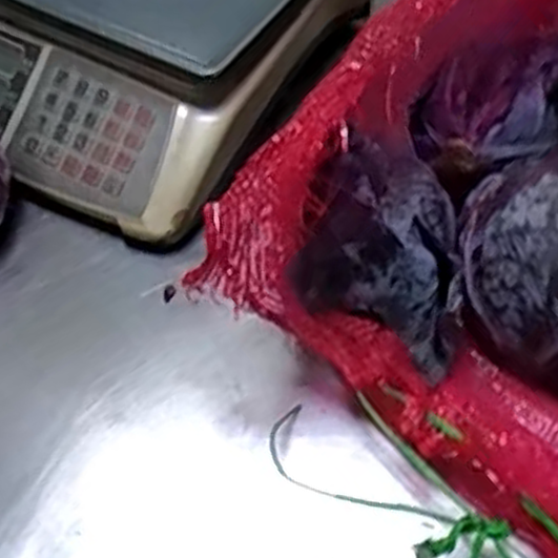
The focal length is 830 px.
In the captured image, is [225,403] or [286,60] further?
[286,60]

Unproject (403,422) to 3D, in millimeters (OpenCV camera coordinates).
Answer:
(78, 90, 516)

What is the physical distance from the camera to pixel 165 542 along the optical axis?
0.530m

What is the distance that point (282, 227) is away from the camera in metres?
0.474

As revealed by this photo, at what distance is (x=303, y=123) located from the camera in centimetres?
46.1

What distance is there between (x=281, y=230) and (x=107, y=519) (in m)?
0.225

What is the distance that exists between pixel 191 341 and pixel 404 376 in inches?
6.67

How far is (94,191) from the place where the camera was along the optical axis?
0.662 m

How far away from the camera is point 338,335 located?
1.794 feet

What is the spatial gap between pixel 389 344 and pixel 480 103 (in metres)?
0.182

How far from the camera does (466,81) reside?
0.588 metres

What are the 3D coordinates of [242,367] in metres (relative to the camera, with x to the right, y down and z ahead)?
(-0.026, 0.064, 0.597)

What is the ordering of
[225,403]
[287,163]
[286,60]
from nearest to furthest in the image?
[287,163]
[225,403]
[286,60]

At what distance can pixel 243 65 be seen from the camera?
0.649 m

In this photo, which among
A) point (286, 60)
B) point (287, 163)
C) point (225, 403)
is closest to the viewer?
point (287, 163)

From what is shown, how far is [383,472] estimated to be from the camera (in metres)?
0.550

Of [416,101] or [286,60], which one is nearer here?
[416,101]

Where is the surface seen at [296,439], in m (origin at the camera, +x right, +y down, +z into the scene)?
(0.012, 0.110, 0.564)

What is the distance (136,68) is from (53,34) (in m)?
0.080

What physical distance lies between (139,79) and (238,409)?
274mm

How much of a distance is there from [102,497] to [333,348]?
181 mm

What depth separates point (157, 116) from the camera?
0.646 metres
